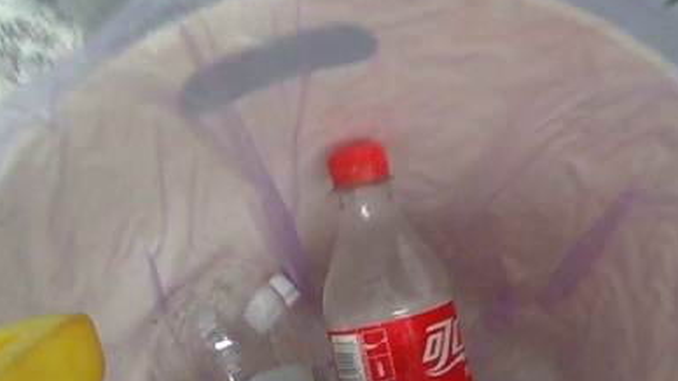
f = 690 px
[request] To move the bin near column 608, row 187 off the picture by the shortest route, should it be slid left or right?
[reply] right
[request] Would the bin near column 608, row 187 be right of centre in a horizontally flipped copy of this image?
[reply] no
